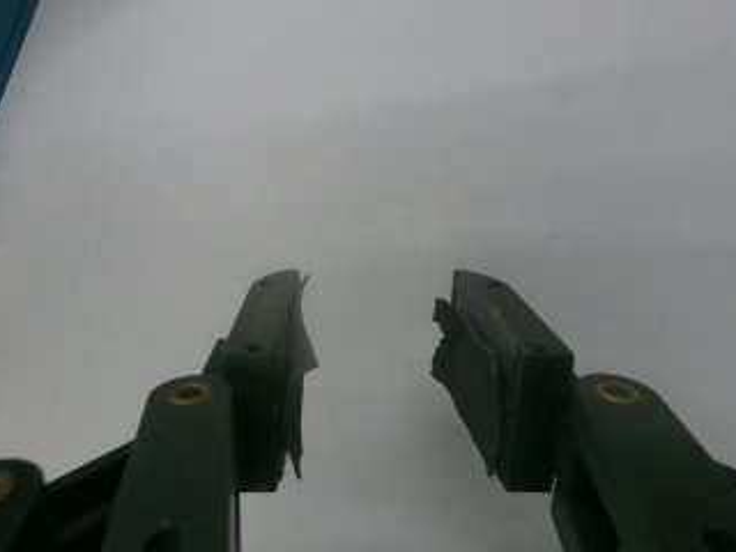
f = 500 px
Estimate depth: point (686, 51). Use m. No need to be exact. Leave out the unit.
0.15

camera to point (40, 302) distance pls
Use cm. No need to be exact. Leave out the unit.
20

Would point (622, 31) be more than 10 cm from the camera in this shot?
Yes.

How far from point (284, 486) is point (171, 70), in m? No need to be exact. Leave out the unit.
0.19

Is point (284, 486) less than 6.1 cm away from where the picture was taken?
No.

